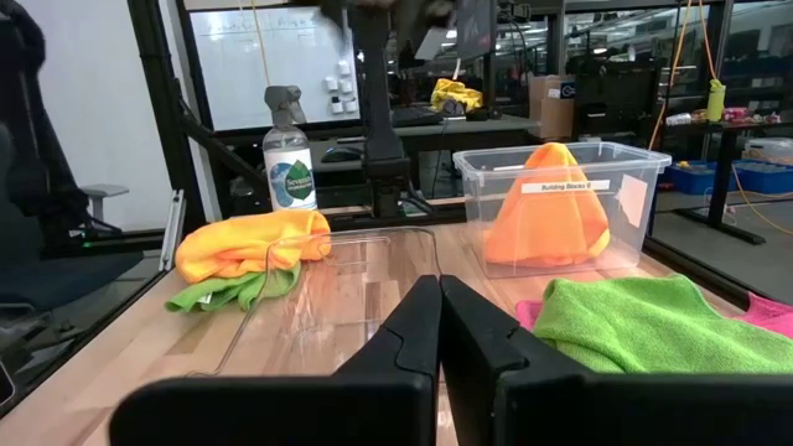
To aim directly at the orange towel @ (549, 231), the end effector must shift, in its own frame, down.
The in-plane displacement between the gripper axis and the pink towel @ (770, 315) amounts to 34.2 centimeters right and 16.1 centimeters down.
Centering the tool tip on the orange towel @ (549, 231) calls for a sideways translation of 17.5 centimeters right.
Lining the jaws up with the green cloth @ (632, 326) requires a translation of 19.0 centimeters right and 15.2 centimeters down.
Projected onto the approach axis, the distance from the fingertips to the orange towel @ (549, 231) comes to 38.1 centimeters.
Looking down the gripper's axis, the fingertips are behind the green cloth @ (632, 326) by 20.1 centimeters.
